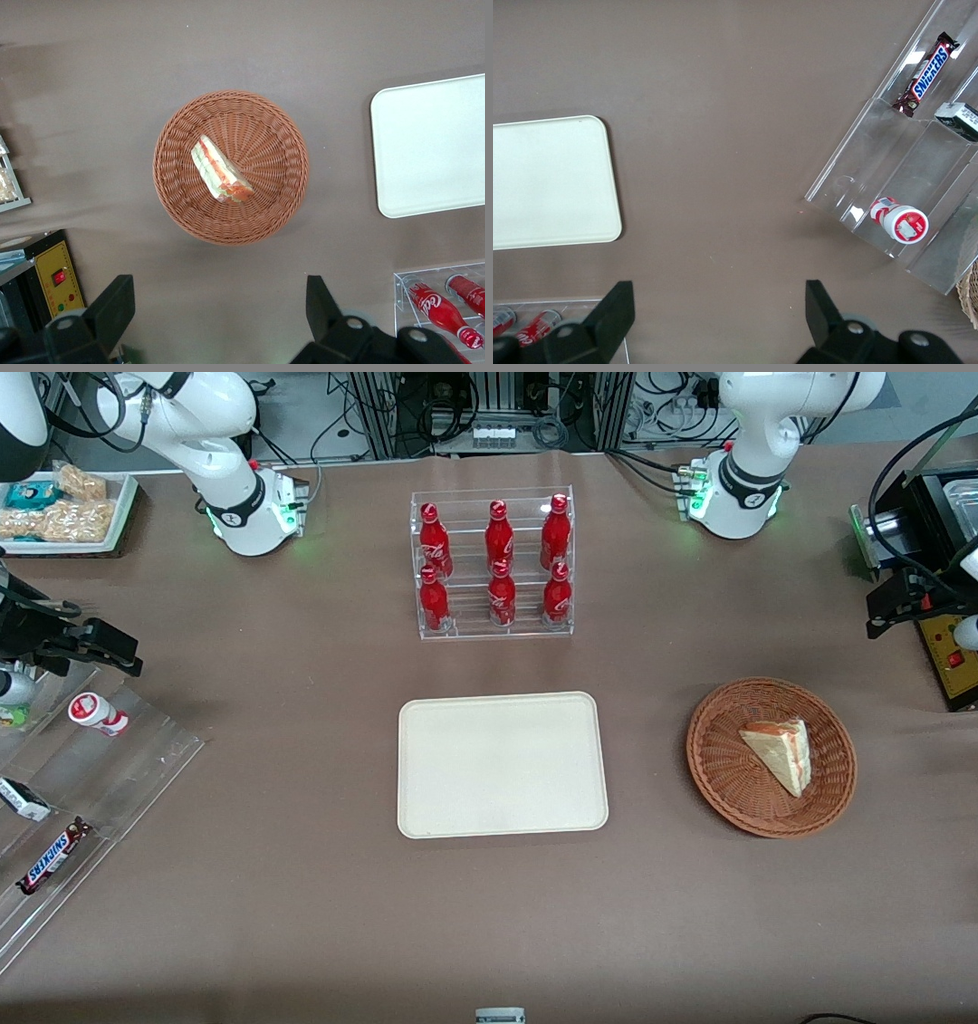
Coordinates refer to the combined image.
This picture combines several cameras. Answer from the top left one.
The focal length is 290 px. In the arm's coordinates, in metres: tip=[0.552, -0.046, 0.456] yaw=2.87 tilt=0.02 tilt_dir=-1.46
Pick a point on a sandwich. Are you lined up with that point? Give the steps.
Sandwich: at (219, 171)
Going straight down, the gripper lands at: (238, 188)
Gap right in the picture ≈ -0.031 m
Gap up in the picture ≈ 0.029 m
Picture right, in the arm's axes = (cos(yaw), sin(yaw)) = (cos(2.87), sin(2.87)) = (-0.963, 0.268)
Picture up, in the arm's axes = (-sin(yaw), cos(yaw)) = (-0.268, -0.963)
Move = gap right * picture right + gap up * picture up = -0.031 * (-0.963, 0.268) + 0.029 * (-0.268, -0.963) = (0.022, -0.036) m
Goal = tip + move = (0.552, -0.046) + (0.022, -0.036) = (0.574, -0.082) m
Length of the move = sqrt(0.022^2 + (-0.036)^2) = 0.042 m
Lined up (within 0.02 m)? 0.042 >= 0.02, so no
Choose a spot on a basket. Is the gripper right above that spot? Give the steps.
Basket: at (174, 189)
Going straight down, the gripper lands at: (238, 188)
Gap right in the picture ≈ -0.127 m
Gap up in the picture ≈ -0.013 m
Picture right, in the arm's axes = (cos(yaw), sin(yaw)) = (cos(2.87), sin(2.87)) = (-0.963, 0.268)
Picture up, in the arm's axes = (-sin(yaw), cos(yaw)) = (-0.268, -0.963)
Move = gap right * picture right + gap up * picture up = -0.127 * (-0.963, 0.268) + (-0.013) * (-0.268, -0.963) = (0.126, -0.022) m
Goal = tip + move = (0.552, -0.046) + (0.126, -0.022) = (0.678, -0.068) m
Length of the move = sqrt(0.126^2 + (-0.022)^2) = 0.128 m
Lined up (within 0.02 m)? 0.128 >= 0.02, so no
